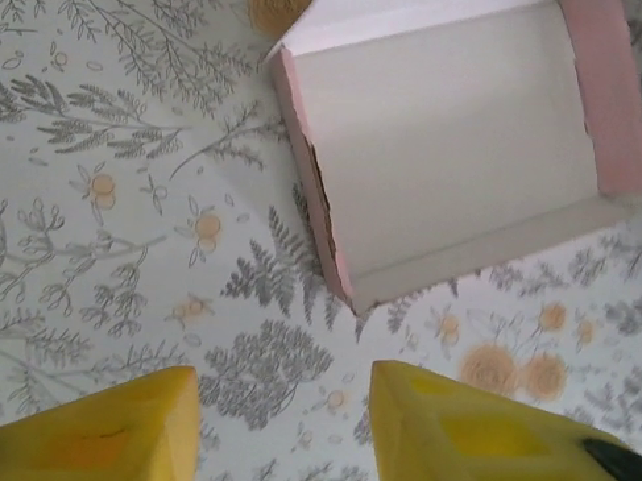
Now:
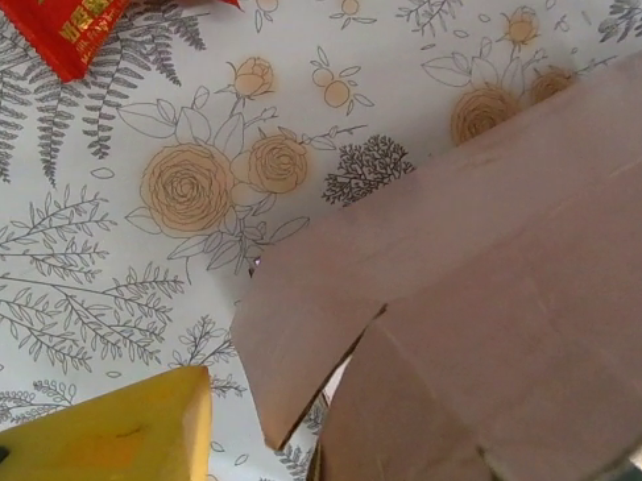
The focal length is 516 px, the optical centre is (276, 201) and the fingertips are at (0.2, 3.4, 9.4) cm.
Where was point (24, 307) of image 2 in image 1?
[133, 33]
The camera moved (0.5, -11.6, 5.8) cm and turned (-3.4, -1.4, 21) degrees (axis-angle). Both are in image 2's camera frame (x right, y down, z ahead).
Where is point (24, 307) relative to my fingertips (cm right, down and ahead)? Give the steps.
Same point in image 1: (133, 33)
Lens distortion: small
Without the rotation = (133, 33) rotated by (3.4, 1.4, -21) degrees = (87, 62)
Shift in y = 62 - 307 = -245 px
Pixels from centre = 62 - 201 = -139 px
Depth = (focal length * move down - pixels from centre * move ahead) / shift = (516 * (-11.6) - (-139) * 5.8) / (-245) = (-5985.6 - (-806.2)) / (-245) = -5179.4 / (-245) = 21.1 cm
Right of the camera = (x - centre x) * depth / focal length = (24 - 276) * 21.1 / 516 = -10.3 cm
Down from the camera = (y - centre y) * depth / focal length = (307 - 201) * 21.1 / 516 = 4.3 cm
From the fingertips = (right, down, depth) - fingertips = (-10.3, 4.3, 21.1) - (0.2, 3.4, 9.4) = (-10.5, 0.9, 11.7) cm
Between the fingers? no
